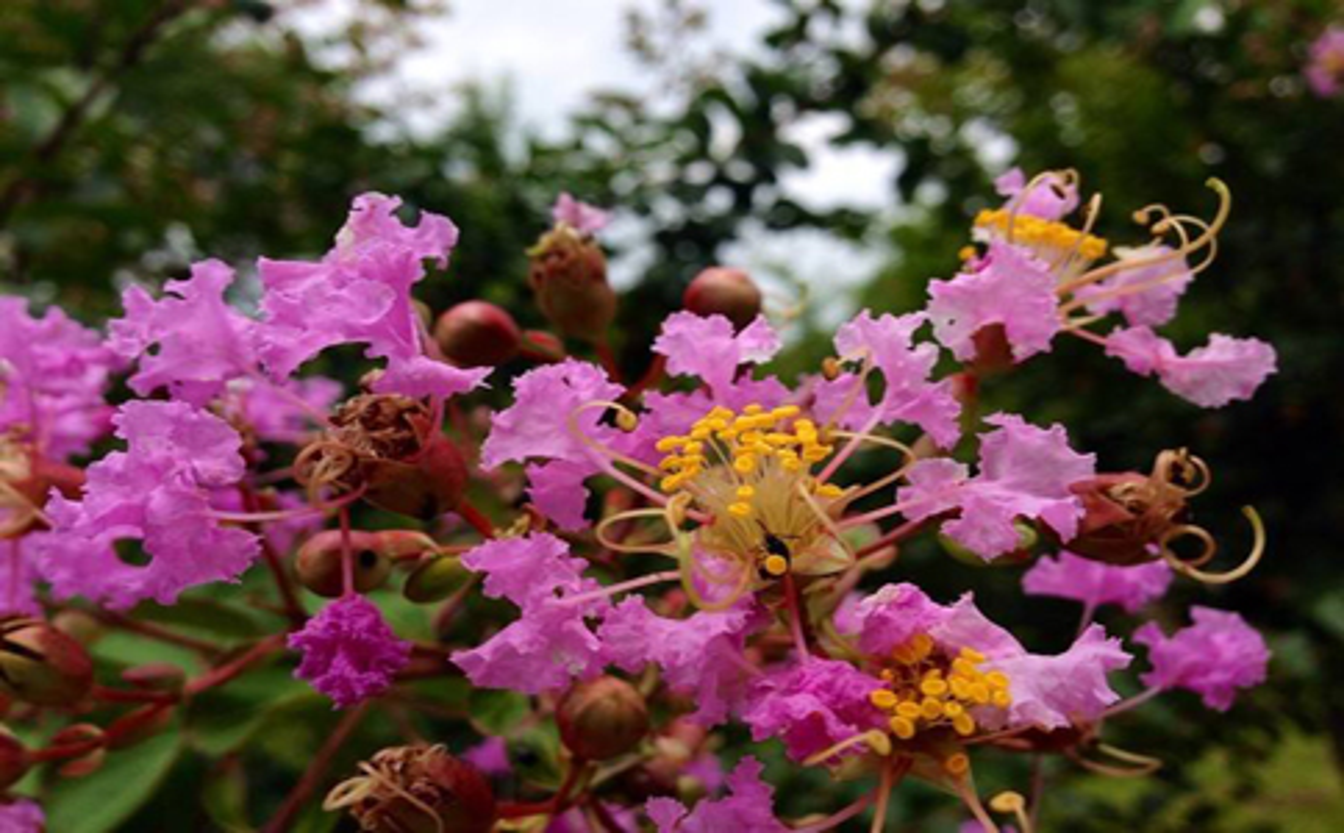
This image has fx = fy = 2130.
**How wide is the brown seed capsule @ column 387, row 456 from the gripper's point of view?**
About 7 millimeters.

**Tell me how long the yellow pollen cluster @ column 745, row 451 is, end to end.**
About 11 millimeters.

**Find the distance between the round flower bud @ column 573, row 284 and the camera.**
About 172 millimeters.

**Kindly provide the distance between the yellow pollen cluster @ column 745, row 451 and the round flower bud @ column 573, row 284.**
About 37 millimeters.

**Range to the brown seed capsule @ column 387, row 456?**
About 145 millimeters.

